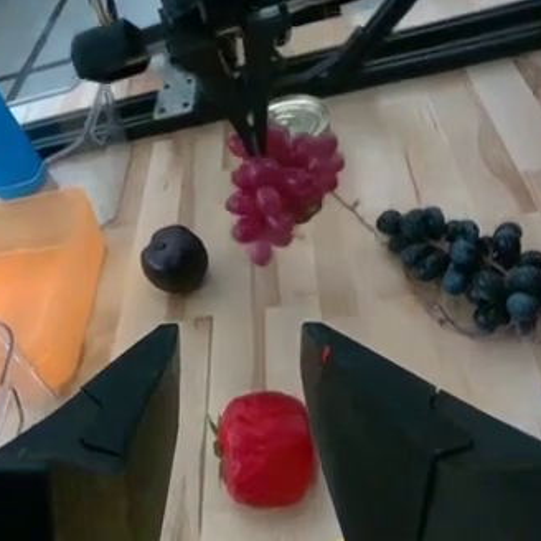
Query: Would it be wrong to deny that the red fruit near (x=264, y=447) is to the left of the dark fruit near (x=174, y=258), from the camera's perspective?
[A] no
[B] yes
Result: A
Query: Which side edge of the image is the dark fruit near (x=174, y=258) not nearer to than the red fruit near (x=264, y=447), right or left?
[A] left
[B] right
Result: B
Query: Suppose a cable pulls the dark fruit near (x=174, y=258) and the red fruit near (x=264, y=447) toward the lens at the same speed. Does the red fruit near (x=264, y=447) arrive first?
[A] no
[B] yes
Result: B
